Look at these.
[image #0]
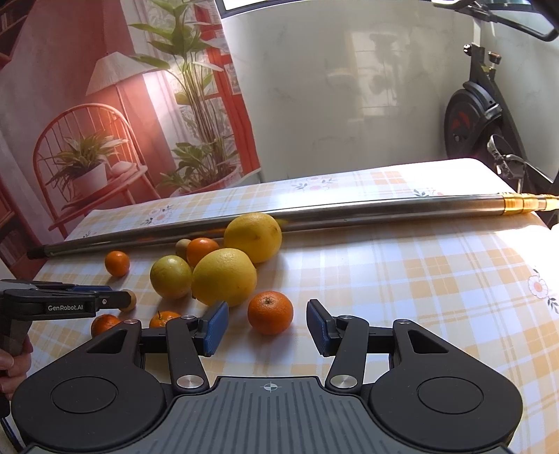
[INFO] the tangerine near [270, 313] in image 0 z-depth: 7.9 in
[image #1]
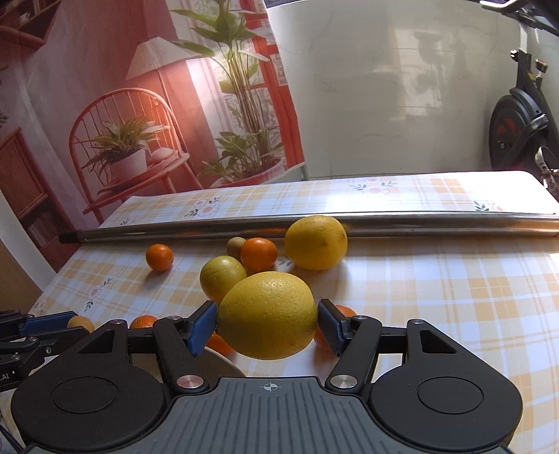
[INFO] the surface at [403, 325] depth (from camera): 7.4 in
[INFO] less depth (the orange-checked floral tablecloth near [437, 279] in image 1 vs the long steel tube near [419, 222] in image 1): The orange-checked floral tablecloth
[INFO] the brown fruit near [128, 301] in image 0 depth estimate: 10.2 in
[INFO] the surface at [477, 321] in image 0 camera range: 6.4 in
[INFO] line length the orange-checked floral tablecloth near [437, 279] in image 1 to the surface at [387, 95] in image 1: 46.4 in
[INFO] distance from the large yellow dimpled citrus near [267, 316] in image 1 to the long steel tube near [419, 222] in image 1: 8.2 in
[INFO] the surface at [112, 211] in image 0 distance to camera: 21.2 in
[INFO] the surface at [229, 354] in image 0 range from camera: 8.2 in
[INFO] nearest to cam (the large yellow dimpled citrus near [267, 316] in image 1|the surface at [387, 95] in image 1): The large yellow dimpled citrus near [267, 316] in image 1
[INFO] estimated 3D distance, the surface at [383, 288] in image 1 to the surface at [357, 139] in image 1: 47.2 in
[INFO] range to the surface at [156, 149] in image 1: 33.3 in
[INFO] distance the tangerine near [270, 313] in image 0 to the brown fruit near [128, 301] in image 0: 6.7 in
